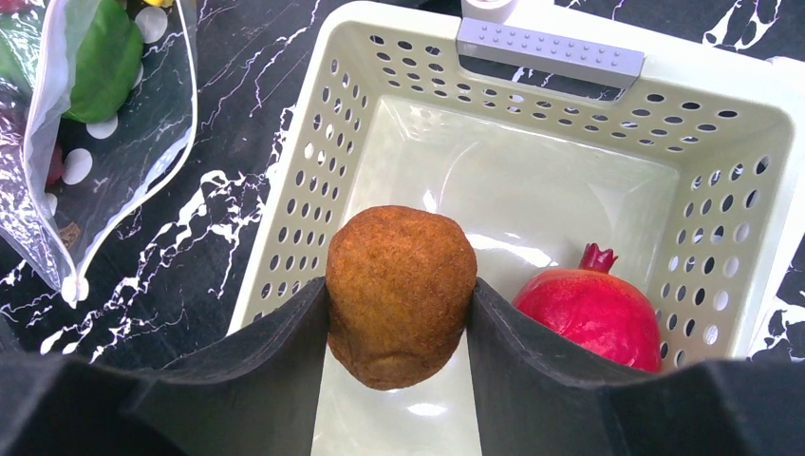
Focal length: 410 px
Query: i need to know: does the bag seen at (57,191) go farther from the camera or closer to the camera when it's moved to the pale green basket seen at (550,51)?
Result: Closer
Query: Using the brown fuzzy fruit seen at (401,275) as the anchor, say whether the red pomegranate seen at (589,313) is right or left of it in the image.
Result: Right
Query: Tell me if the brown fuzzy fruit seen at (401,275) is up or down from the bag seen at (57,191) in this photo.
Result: Down
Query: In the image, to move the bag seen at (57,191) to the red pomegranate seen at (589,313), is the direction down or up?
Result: Down
